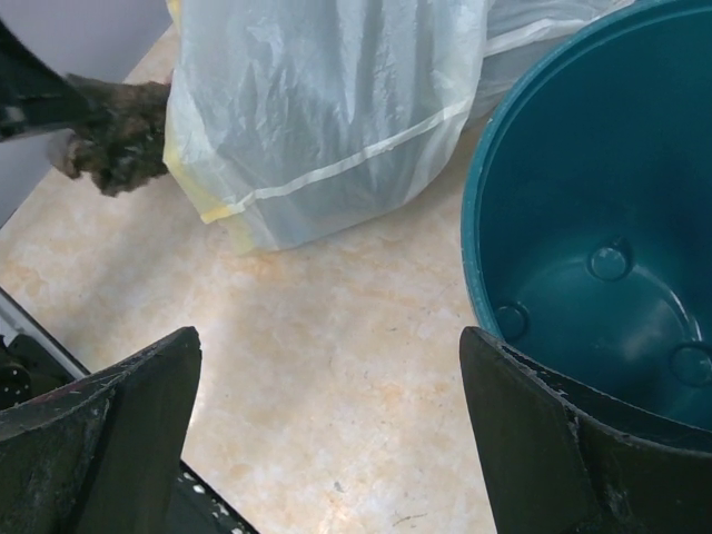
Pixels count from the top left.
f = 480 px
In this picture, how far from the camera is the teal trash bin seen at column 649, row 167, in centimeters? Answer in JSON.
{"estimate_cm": 34.9}
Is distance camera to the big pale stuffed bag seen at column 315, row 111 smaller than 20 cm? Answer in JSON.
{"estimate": false}
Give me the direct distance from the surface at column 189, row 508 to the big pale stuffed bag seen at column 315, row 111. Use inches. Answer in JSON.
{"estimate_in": 15.4}
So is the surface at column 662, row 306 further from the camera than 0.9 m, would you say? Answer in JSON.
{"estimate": false}
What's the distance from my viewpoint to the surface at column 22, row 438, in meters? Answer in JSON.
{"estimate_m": 0.065}
